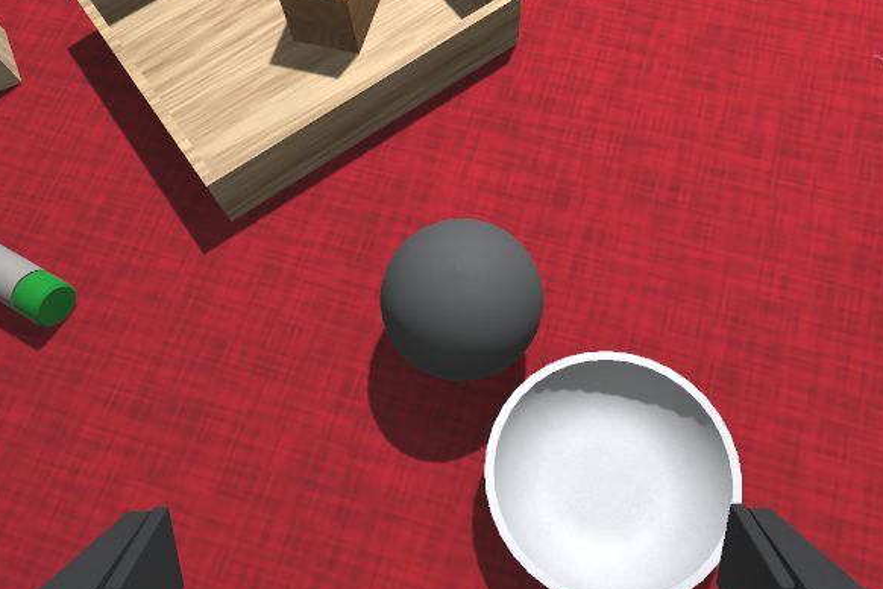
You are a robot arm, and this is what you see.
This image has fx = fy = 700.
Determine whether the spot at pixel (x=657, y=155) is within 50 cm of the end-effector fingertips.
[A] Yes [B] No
A
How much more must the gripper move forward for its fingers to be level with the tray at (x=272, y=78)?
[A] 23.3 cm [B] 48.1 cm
A
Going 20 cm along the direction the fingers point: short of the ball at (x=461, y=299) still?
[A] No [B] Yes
A
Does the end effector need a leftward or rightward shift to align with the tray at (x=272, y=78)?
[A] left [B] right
A
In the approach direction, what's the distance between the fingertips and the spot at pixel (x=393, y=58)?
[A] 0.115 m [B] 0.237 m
B
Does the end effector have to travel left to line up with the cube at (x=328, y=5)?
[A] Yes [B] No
A
